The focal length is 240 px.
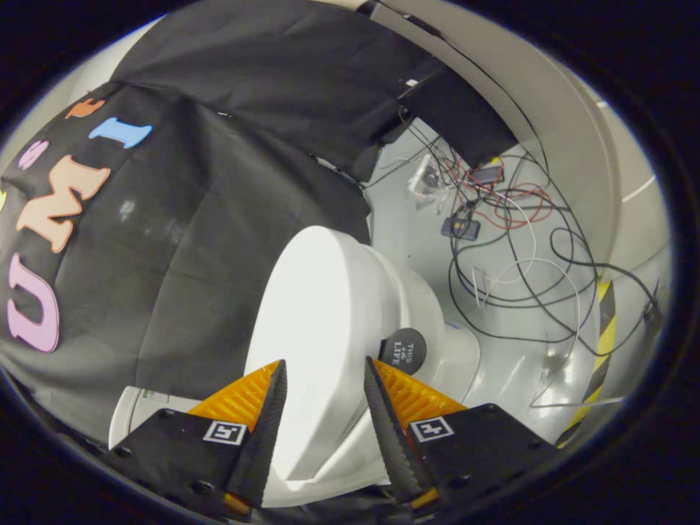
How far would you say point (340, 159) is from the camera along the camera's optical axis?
1.13m

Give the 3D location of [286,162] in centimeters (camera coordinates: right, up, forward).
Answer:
(-27.3, 51.9, 96.6)

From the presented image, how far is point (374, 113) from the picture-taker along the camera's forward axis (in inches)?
37.40

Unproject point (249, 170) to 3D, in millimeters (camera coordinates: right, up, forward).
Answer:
(-388, 422, 821)

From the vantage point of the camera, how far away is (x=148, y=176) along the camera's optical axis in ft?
1.78

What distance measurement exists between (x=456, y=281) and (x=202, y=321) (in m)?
0.84

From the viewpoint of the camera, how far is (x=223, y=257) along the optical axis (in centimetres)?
69.6

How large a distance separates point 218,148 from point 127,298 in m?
0.72

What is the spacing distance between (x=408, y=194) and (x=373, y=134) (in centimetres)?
41.4

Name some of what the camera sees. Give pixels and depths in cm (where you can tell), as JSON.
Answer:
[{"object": "yellow-and-black striped strip", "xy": [601, 343]}, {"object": "pale grey floor", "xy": [410, 233], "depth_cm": 108.8}, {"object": "round dark badge", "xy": [405, 351]}, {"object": "white toilet lid", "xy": [323, 321]}]

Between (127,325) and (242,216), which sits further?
(242,216)

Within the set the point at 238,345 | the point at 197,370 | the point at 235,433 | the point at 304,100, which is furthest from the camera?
the point at 304,100

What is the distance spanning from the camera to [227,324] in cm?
64.9

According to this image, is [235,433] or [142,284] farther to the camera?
[142,284]

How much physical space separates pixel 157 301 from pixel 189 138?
720 mm

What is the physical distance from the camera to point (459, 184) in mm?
905

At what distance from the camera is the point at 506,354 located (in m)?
0.51

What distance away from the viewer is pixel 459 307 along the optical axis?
0.71 meters
